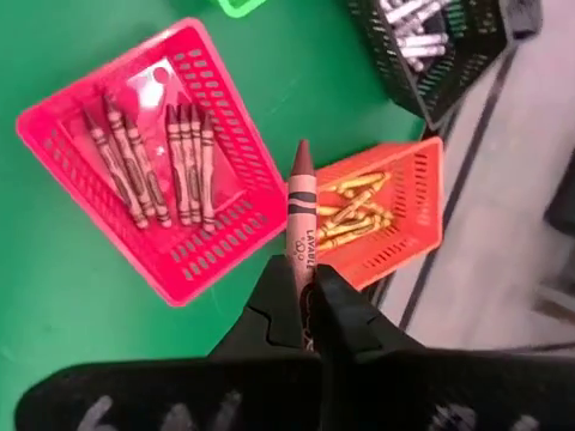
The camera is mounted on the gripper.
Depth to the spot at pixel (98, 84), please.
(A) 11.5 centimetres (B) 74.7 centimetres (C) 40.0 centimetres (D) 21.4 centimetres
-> D
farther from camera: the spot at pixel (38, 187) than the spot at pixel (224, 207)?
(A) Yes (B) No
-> B
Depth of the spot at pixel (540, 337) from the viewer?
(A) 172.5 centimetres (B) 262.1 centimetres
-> B
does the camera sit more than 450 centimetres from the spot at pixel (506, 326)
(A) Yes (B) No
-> B
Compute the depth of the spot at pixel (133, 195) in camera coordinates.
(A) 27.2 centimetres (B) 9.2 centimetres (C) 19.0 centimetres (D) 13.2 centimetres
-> A
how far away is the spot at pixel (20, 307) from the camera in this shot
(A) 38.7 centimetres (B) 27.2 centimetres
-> B
